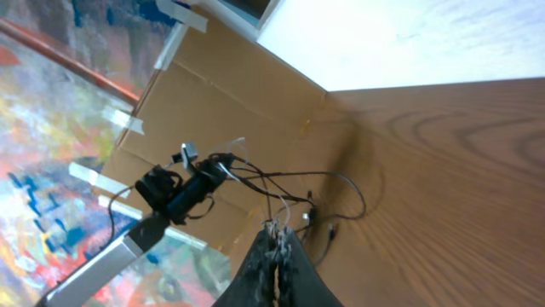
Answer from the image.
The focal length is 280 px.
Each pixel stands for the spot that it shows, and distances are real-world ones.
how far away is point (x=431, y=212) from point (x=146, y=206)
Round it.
1.01 m
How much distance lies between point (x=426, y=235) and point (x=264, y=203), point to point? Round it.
0.75 m
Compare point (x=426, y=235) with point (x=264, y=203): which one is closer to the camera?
point (x=426, y=235)
